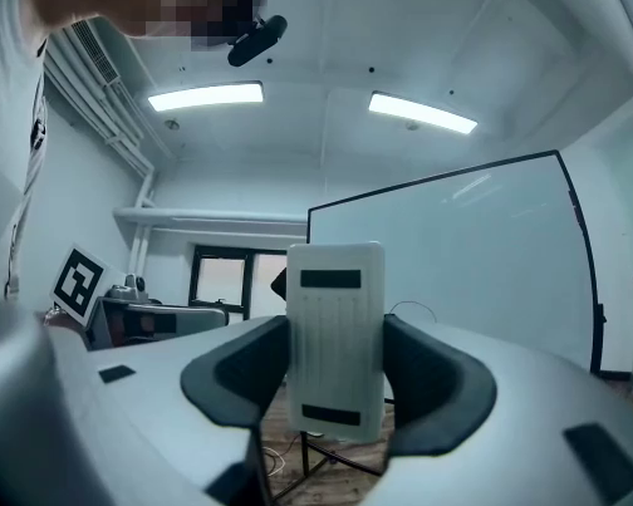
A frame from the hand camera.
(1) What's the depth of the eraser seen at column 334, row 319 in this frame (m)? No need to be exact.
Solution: 0.09 meters or so.
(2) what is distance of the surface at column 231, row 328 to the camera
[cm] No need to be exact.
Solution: It's about 8 centimeters away.
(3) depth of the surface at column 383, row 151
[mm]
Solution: Close to 2501 millimeters.
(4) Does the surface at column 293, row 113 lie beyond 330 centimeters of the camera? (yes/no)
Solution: No.
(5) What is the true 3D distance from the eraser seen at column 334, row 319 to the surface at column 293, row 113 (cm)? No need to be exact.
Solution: I'd say 253 centimeters.
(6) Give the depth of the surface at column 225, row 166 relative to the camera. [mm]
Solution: About 2536 millimeters from the camera.
